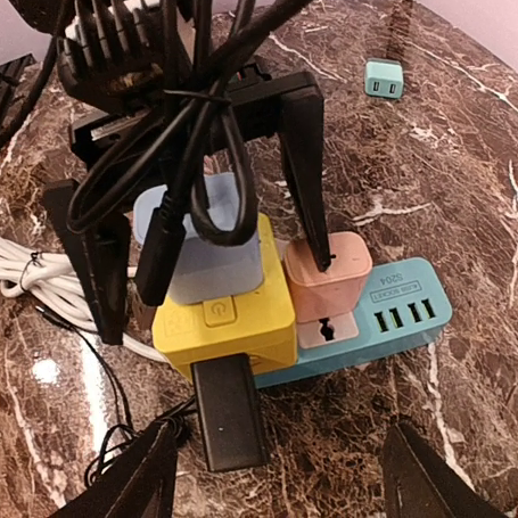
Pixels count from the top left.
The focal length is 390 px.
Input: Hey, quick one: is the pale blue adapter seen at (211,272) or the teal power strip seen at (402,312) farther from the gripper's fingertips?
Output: teal power strip
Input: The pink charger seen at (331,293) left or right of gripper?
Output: right
